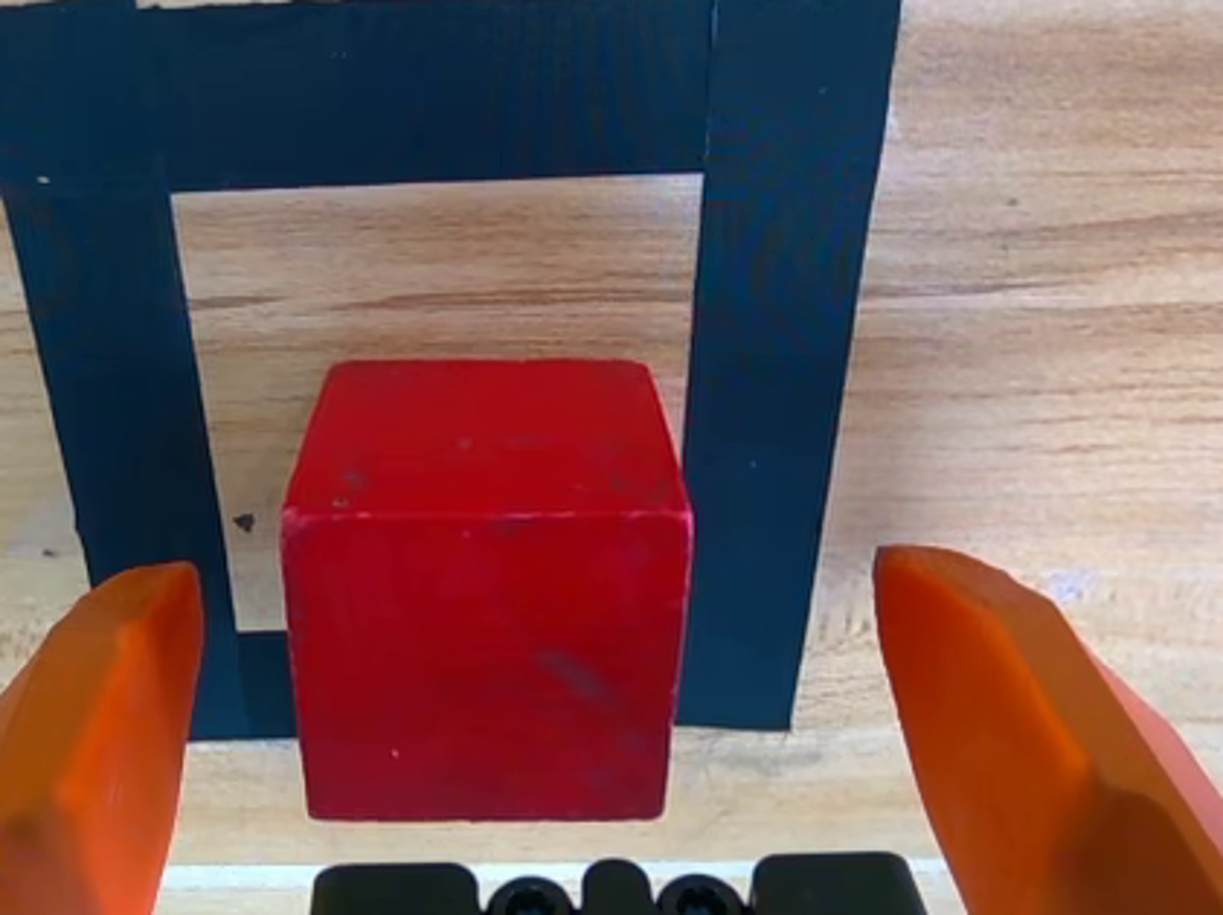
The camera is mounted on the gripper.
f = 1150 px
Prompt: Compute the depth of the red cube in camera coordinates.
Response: ~10.8 centimetres

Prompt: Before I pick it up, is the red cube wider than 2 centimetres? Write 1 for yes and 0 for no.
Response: 1

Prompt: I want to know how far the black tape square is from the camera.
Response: ~12.7 centimetres

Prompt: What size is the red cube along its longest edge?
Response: ~5.4 centimetres

